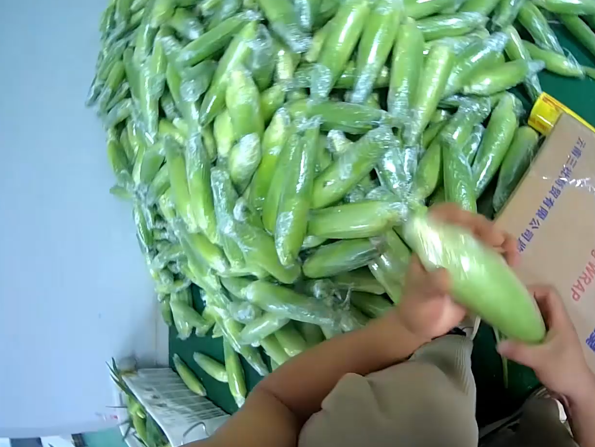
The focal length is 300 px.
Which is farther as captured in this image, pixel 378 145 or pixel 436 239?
pixel 378 145

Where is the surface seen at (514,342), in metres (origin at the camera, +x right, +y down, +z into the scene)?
(0.218, 0.120, 0.224)

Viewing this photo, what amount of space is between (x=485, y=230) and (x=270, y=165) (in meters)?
0.407

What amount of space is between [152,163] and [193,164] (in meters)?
0.276

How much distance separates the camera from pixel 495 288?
0.218 metres

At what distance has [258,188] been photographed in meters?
0.576

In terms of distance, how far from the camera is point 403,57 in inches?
16.66

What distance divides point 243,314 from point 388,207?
1.257 ft

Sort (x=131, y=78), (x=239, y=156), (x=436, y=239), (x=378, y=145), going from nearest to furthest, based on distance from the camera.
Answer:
(x=436, y=239)
(x=378, y=145)
(x=239, y=156)
(x=131, y=78)

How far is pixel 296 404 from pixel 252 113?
0.458 metres

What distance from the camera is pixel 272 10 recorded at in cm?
44.0

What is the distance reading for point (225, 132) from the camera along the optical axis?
1.892 ft

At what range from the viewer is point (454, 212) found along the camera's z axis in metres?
0.228

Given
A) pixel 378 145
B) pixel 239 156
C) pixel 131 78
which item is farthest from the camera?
pixel 131 78

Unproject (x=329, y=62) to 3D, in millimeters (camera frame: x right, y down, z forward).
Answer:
(48, -277, 457)

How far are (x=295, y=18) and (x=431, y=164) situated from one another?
0.373 metres

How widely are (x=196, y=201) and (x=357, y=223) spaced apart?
0.349 m

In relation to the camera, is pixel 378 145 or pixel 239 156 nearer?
pixel 378 145

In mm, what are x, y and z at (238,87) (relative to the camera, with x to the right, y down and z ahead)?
(-106, -234, 472)

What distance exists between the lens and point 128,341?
4.247ft

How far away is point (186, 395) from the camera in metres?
0.933

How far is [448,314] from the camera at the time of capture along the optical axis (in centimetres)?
26.0
